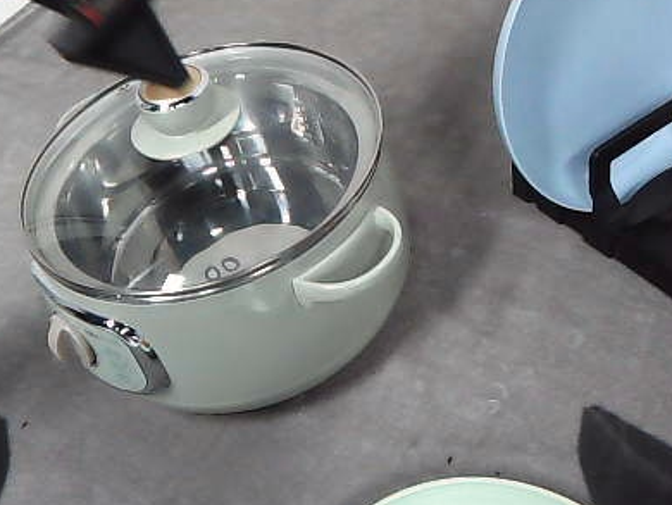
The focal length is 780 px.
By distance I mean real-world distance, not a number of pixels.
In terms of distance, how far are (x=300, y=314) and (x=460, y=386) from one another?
0.419ft

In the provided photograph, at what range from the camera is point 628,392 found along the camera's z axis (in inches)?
19.10

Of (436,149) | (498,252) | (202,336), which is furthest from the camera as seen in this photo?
(436,149)

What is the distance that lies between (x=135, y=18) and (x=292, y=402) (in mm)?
262

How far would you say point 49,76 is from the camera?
87.2cm

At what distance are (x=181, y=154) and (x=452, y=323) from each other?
21.9 centimetres

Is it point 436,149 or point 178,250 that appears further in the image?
point 436,149

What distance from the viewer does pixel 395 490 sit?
1.535ft

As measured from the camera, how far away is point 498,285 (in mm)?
557

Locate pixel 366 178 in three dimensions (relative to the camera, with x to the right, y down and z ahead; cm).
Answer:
(1.7, -4.3, 44.9)

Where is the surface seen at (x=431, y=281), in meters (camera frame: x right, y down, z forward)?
(0.069, 0.021, 0.570)

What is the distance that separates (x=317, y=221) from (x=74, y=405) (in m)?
0.223

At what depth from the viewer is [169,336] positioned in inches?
17.18

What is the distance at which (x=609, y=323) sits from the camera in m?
0.520

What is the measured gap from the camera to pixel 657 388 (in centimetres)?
48.3

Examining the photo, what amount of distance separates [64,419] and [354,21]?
1.667ft

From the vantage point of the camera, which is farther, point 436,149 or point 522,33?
point 436,149

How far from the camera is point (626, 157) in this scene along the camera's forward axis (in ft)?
1.854

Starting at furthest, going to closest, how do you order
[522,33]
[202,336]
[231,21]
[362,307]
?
1. [231,21]
2. [522,33]
3. [362,307]
4. [202,336]

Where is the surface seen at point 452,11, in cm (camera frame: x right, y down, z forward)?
(11.8, -24.7, 80.4)

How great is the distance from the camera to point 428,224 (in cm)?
60.9

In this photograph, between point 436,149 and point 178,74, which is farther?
point 436,149

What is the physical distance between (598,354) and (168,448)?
0.937ft
